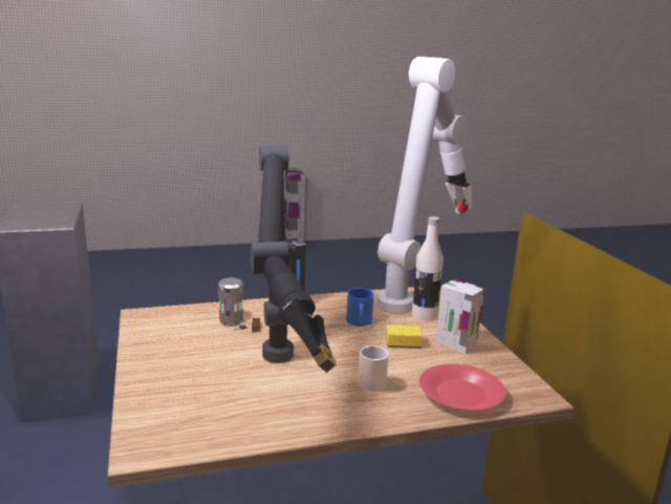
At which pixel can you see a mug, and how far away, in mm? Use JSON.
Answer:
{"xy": [373, 368], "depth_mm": 1439}

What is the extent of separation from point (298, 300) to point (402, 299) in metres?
0.86

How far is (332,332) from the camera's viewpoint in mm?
1735

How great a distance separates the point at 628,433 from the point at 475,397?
0.54 meters

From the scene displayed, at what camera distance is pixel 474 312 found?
162.5 centimetres

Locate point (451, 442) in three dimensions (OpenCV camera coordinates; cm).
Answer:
(51.2, 84.2, 276.7)

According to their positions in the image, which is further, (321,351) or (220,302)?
(220,302)

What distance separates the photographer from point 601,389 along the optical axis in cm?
176.9

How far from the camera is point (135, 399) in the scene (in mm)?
1390

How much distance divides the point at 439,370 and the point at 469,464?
1.29m

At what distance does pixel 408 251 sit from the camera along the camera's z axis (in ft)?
5.92

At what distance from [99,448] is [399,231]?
1.69 m

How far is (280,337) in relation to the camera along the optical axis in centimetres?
155.5

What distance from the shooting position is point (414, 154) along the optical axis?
5.801ft

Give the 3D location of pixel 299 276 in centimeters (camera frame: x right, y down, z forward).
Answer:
(-10.6, 7.2, 182.7)

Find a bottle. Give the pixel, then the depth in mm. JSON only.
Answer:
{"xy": [428, 275], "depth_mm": 1781}

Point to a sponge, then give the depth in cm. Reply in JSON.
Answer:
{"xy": [404, 336], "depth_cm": 165.3}

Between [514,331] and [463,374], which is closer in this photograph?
[463,374]

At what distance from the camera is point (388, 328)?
168.5 centimetres

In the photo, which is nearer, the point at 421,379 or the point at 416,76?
the point at 421,379
